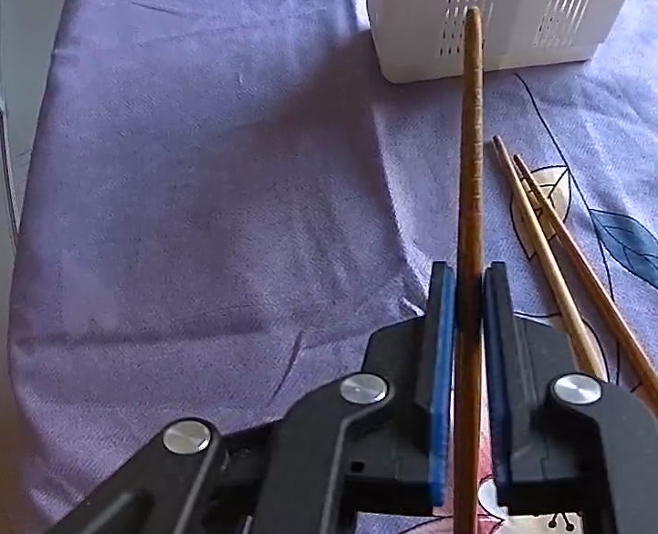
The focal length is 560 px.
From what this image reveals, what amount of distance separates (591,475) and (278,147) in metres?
0.24

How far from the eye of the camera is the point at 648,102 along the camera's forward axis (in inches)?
10.70

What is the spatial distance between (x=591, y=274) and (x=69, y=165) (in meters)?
0.27

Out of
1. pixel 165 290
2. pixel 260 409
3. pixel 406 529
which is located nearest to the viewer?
pixel 406 529

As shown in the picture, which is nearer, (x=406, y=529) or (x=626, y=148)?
(x=406, y=529)

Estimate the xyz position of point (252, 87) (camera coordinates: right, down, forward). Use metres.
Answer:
(-0.044, -0.095, 0.293)

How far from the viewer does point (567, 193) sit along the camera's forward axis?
0.26m

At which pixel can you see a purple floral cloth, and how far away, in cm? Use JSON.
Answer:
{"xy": [197, 112], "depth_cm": 28.9}

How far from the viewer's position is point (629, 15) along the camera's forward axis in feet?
0.98

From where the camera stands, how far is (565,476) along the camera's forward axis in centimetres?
6.7

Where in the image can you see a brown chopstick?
(470,185)

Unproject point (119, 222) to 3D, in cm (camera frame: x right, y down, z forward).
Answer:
(-10.6, -1.7, 26.7)

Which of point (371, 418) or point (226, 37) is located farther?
point (226, 37)

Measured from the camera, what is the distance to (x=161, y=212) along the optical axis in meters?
0.27

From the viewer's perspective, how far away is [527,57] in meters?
0.28

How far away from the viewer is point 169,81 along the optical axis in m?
0.30

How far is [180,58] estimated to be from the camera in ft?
1.00

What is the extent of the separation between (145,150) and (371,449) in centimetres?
24.4

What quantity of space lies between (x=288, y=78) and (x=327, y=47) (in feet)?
0.10
